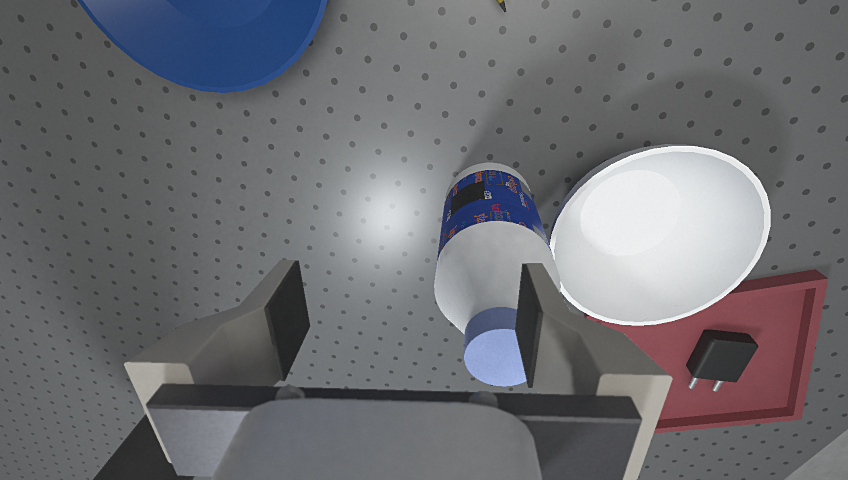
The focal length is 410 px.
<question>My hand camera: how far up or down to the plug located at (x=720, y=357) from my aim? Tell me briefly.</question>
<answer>About 5.8 in down.</answer>
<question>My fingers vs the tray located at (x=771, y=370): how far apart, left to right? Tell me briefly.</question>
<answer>About 10.9 in to the right.</answer>
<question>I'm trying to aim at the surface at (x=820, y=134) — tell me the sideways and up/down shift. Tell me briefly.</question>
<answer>9.2 in to the right and 0.6 in up.</answer>
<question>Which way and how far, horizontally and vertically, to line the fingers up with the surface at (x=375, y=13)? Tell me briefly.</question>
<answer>1.3 in to the left and 3.2 in up, roughly.</answer>
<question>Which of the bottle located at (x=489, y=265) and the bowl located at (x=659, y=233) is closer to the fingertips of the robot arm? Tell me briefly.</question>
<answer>It's the bottle.</answer>
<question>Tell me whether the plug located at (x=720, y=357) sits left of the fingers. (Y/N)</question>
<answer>N</answer>
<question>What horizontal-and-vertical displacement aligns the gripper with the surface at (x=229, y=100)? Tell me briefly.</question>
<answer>5.2 in to the left and 1.2 in up to line up with the surface at (x=229, y=100).</answer>
